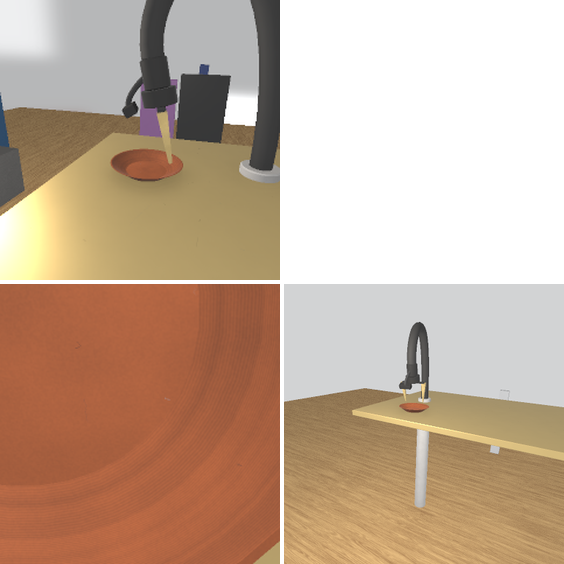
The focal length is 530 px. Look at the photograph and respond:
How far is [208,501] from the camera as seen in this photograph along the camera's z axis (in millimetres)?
138

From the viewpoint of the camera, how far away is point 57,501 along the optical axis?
15.0 centimetres

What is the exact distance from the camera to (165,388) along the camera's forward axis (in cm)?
13.6

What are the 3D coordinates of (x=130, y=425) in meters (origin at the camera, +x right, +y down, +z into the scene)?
(-0.002, 0.000, 0.141)

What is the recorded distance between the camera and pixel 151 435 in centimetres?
14.2

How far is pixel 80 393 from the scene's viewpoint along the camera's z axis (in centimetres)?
13.7

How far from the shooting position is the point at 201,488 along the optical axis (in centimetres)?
13.9

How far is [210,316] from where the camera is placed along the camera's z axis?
12.6 cm

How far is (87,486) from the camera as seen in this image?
14.9cm

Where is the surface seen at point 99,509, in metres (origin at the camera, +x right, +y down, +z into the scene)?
(-0.011, 0.024, 0.149)

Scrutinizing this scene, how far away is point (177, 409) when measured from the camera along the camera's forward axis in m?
0.14
